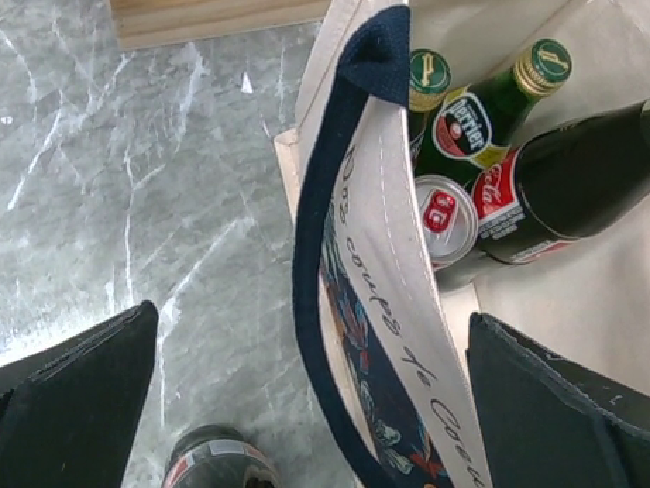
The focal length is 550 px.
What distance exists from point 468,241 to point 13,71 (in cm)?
34.9

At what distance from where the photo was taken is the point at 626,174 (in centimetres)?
23.7

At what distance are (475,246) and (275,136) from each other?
0.635ft

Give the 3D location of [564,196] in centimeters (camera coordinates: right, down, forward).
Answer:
(11.6, -2.3, 26.5)

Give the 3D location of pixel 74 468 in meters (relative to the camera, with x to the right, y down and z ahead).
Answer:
(-0.047, 0.042, 0.103)

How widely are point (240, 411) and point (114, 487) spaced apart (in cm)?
27.3

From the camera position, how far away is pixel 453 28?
0.286 meters

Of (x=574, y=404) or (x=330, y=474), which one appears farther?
(x=330, y=474)

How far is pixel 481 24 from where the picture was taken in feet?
0.935

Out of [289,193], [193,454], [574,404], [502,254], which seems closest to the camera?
[574,404]

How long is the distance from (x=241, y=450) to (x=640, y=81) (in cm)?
27.0

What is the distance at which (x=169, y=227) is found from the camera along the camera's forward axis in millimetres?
408

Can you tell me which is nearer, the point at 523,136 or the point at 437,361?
the point at 437,361

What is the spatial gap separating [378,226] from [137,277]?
247mm

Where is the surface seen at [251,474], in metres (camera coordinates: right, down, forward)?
(-0.031, 0.097, 0.229)

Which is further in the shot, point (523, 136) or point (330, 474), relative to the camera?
point (330, 474)

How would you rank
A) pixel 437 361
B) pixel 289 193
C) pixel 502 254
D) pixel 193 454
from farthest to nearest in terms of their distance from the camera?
pixel 289 193
pixel 502 254
pixel 193 454
pixel 437 361

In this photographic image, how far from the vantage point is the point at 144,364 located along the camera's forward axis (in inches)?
5.54

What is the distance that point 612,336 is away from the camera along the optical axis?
1.092 ft

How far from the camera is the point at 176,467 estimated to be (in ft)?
0.856

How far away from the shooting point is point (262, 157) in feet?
1.440

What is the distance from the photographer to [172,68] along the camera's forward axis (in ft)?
1.440

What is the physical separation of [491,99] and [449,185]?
0.057 metres
